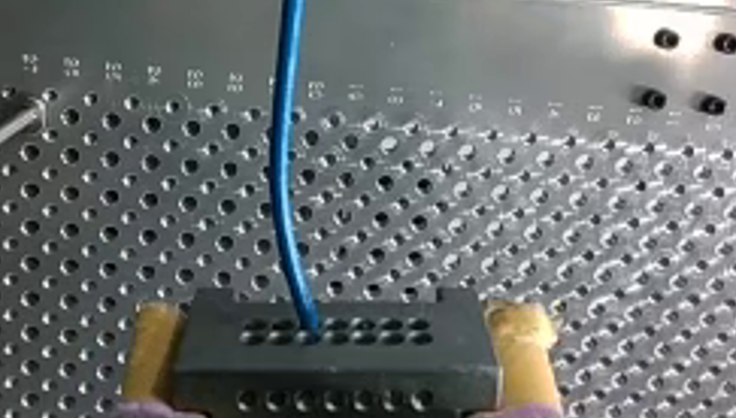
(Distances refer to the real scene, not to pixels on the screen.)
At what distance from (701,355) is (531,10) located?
21.3 centimetres

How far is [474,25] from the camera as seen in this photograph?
1.457 ft

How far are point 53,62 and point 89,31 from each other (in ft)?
0.078

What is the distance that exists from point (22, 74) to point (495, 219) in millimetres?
248

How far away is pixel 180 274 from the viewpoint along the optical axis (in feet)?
1.565

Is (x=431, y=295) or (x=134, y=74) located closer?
(x=134, y=74)

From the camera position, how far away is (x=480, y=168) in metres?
0.467

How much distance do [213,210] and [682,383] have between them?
0.894ft

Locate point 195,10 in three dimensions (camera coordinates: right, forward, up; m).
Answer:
(-0.083, 0.434, 0.095)

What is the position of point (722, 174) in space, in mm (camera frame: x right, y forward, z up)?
(180, 474, 18)

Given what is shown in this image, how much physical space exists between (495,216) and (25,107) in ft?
0.795

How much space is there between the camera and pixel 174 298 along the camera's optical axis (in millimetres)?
480

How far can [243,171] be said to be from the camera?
0.459m

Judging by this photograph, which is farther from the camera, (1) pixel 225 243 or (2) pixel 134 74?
(1) pixel 225 243

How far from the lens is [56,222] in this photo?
0.462 m

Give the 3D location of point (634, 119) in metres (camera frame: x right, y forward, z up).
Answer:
(0.133, 0.463, 0.045)

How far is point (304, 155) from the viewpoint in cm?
45.9

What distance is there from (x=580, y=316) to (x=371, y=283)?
0.374 feet

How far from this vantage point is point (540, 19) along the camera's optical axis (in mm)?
445

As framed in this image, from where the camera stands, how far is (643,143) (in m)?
0.467
